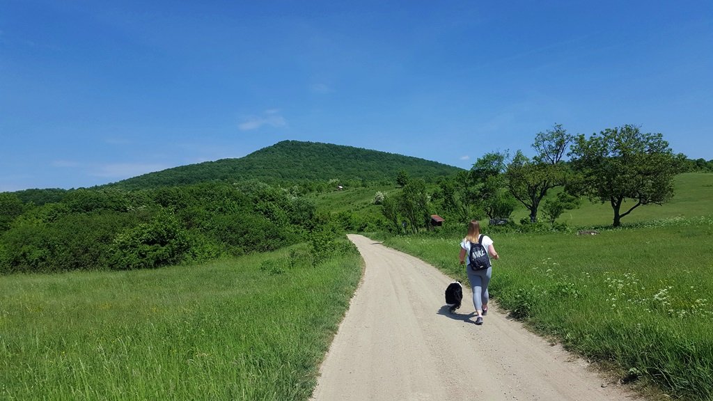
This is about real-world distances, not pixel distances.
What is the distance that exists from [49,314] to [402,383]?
35.9ft

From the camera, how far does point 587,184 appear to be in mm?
43469

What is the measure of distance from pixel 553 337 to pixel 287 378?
4520mm

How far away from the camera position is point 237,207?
4388cm

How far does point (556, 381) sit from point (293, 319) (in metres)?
4.36

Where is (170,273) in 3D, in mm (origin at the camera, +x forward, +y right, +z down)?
(20406, -9997, 3905)

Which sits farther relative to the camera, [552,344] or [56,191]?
[56,191]

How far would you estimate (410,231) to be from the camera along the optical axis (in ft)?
172

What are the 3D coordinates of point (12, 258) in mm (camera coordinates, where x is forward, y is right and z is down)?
(25500, -23093, 3899)

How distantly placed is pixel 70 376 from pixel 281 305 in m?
4.15

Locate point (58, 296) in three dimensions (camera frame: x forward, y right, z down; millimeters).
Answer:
(13883, -10894, 3521)

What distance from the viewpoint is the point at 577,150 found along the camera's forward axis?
152 ft

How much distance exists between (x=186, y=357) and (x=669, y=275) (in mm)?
12445

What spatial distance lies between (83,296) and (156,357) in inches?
434

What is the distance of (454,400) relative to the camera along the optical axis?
427 centimetres

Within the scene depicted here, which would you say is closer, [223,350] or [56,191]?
[223,350]

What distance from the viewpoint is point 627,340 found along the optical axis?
5.18m

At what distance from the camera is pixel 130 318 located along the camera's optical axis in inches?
370

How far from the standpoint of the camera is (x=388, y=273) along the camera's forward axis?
16.3 metres

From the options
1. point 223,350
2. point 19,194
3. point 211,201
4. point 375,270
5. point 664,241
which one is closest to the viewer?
point 223,350

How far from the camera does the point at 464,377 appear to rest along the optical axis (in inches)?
194

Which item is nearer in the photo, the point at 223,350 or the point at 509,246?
the point at 223,350

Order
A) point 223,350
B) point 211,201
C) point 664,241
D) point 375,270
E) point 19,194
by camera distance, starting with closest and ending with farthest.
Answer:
point 223,350
point 375,270
point 664,241
point 211,201
point 19,194
